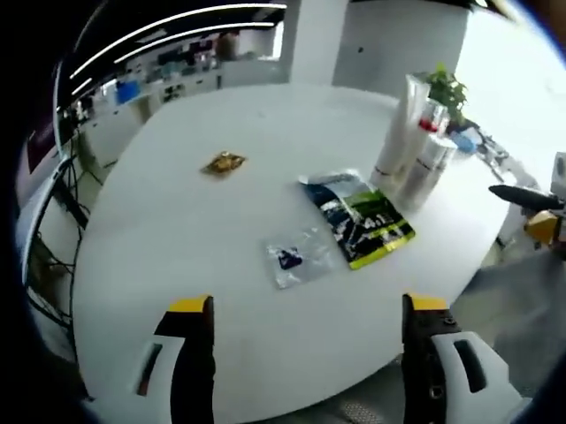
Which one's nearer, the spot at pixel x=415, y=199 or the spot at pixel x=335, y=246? the spot at pixel x=335, y=246
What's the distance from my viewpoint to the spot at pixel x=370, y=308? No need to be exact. 17 centimeters
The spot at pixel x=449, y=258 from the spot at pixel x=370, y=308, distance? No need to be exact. 16 centimeters
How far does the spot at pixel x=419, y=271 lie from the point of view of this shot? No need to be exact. 20 centimeters
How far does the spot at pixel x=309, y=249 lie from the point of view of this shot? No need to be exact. 21 centimeters
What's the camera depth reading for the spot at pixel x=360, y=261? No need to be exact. 20 centimeters
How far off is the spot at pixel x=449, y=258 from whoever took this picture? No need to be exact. 21 centimeters
